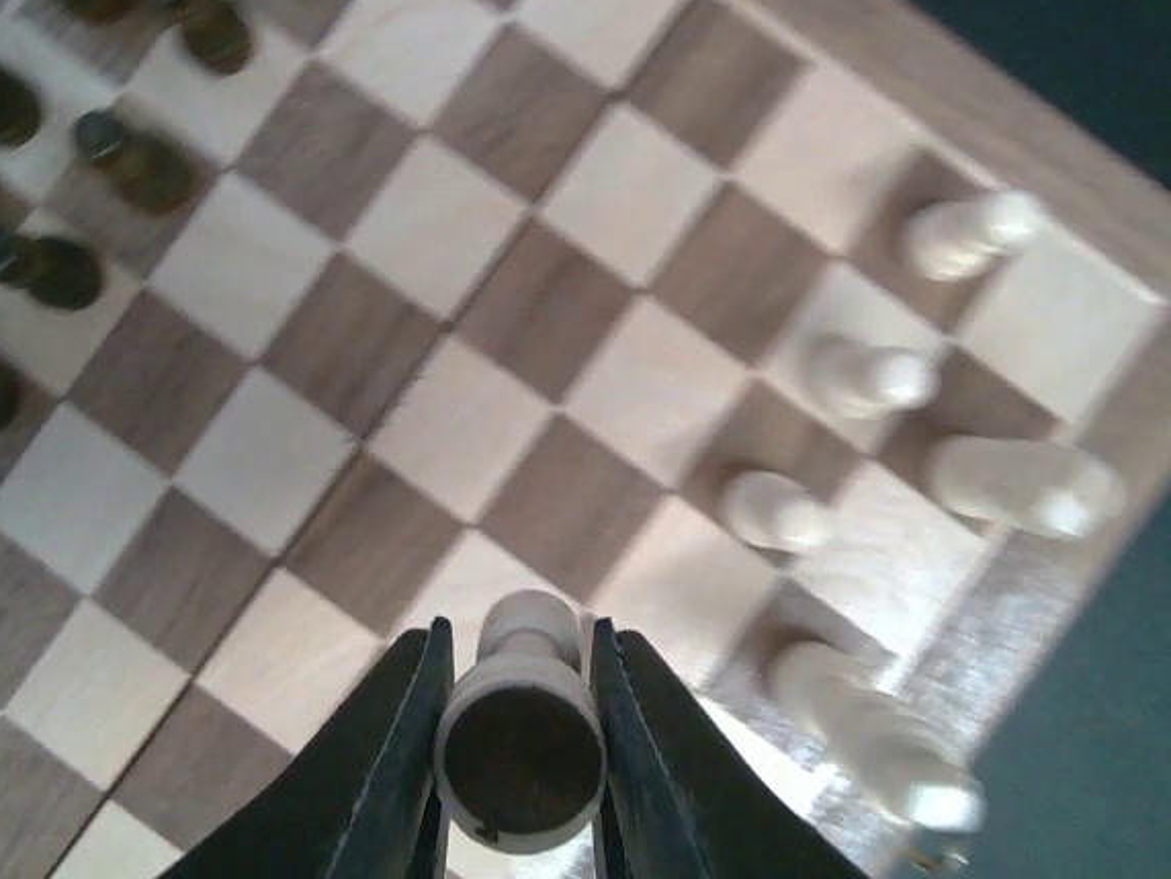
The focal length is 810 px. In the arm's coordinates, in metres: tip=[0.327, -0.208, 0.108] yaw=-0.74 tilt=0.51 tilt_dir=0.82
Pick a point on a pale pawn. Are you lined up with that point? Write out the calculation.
Pale pawn: pixel (1041, 488)
Where the gripper would land: (524, 670)
Offset right in the image ~ 0.089 m
Offset up in the image ~ 0.020 m
Image right, in the arm's axes = (cos(yaw), sin(yaw)) = (cos(-0.74), sin(-0.74)) = (0.738, -0.674)
Image up, in the arm's axes = (-sin(yaw), cos(yaw)) = (0.674, 0.738)
Move = offset right * image right + offset up * image up = 0.089 * (0.738, -0.674) + 0.020 * (0.674, 0.738) = (0.079, -0.045) m
Target = tip + move = (0.327, -0.208) + (0.079, -0.045) = (0.406, -0.253) m
Length of the move = sqrt(0.079**2 + (-0.045)**2) = 0.091 m
Lined up (within 0.02 m)? 0.091 >= 0.02, so no
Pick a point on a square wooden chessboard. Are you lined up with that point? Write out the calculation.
Square wooden chessboard: pixel (549, 160)
Where the gripper would land: (524, 670)
Offset right in the image ~ 0.005 m
Offset up in the image ~ 0.087 m
Image right, in the arm's axes = (cos(yaw), sin(yaw)) = (cos(-0.74), sin(-0.74)) = (0.738, -0.674)
Image up, in the arm's axes = (-sin(yaw), cos(yaw)) = (0.674, 0.738)
Move = offset right * image right + offset up * image up = 0.005 * (0.738, -0.674) + 0.087 * (0.674, 0.738) = (0.062, 0.061) m
Target = tip + move = (0.327, -0.208) + (0.062, 0.061) = (0.389, -0.147) m
Length of the move = sqrt(0.062**2 + 0.061**2) = 0.087 m
Lined up (within 0.02 m)? 0.087 >= 0.02, so no
